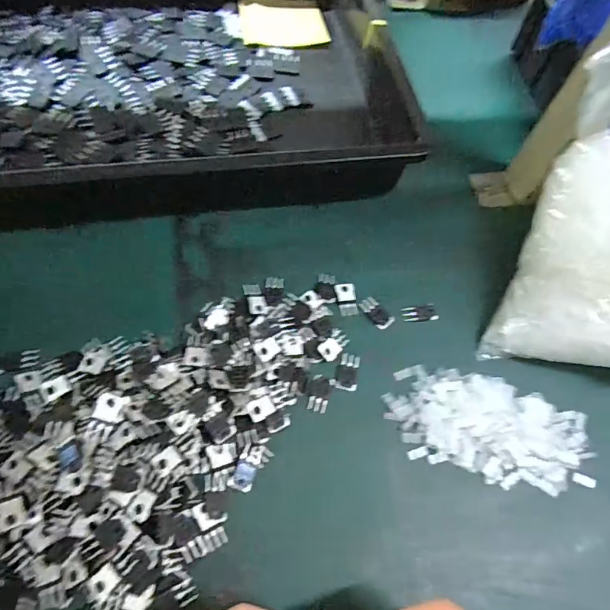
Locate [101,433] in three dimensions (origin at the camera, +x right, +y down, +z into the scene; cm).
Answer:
(-13.6, 8.5, 30.1)

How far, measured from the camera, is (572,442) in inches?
14.44

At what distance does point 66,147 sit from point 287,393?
328 millimetres

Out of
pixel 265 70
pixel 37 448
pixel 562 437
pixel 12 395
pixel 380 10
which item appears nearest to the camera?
pixel 37 448

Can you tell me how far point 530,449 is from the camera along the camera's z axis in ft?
1.150

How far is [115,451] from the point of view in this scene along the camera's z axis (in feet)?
0.983

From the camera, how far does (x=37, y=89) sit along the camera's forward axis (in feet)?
1.579

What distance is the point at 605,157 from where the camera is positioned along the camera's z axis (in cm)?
36.6

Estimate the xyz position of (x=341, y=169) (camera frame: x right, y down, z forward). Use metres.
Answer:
(0.038, -0.143, 0.475)

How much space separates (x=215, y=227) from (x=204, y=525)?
26.1 centimetres

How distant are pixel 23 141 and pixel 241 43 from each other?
281 millimetres

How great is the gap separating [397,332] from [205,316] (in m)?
0.169

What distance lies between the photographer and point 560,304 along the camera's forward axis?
1.203 feet

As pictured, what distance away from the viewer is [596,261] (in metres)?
0.355

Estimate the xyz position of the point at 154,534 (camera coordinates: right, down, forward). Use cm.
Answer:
(-10.0, 15.2, 29.9)

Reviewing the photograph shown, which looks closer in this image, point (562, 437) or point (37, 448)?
point (37, 448)

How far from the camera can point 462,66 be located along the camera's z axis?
0.636 m

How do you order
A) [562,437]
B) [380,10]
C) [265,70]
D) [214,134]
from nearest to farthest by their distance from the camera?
1. [562,437]
2. [214,134]
3. [265,70]
4. [380,10]

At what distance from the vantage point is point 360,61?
1.828 ft

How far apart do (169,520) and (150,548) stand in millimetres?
19

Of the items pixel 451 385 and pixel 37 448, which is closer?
pixel 37 448

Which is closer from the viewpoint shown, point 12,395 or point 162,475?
point 162,475

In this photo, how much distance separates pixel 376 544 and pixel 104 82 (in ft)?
1.760
